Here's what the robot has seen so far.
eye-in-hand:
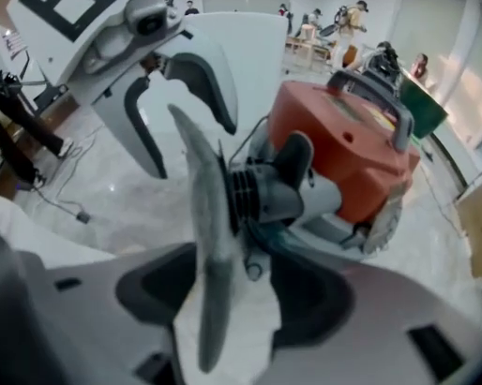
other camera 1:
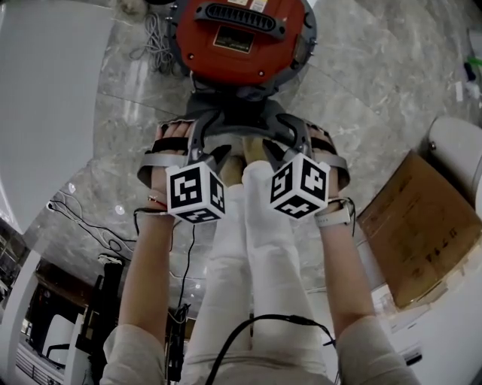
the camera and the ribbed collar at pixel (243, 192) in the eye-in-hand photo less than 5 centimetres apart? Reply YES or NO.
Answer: NO.
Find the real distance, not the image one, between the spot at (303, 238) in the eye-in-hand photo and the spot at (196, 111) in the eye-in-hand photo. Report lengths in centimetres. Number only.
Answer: 77.1
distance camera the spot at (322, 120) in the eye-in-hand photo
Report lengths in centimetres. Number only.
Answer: 10.5
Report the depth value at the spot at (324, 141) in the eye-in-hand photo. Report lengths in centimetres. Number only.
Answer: 10.5
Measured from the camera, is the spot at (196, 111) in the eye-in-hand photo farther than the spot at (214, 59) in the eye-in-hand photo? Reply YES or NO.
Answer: YES.
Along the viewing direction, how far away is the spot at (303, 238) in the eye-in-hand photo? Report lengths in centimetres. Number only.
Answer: 15.9
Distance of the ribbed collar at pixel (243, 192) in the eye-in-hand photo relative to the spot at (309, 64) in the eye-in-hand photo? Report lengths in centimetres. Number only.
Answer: 323.9
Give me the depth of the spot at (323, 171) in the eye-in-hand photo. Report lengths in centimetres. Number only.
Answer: 12.0
